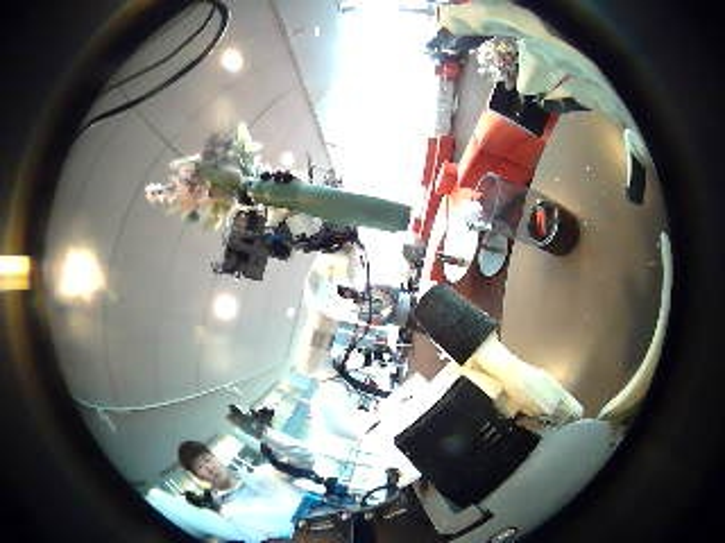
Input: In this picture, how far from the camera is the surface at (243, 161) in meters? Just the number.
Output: 0.23
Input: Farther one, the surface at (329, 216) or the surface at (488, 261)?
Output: surface at (488, 261)
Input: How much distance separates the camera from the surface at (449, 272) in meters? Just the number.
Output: 1.80
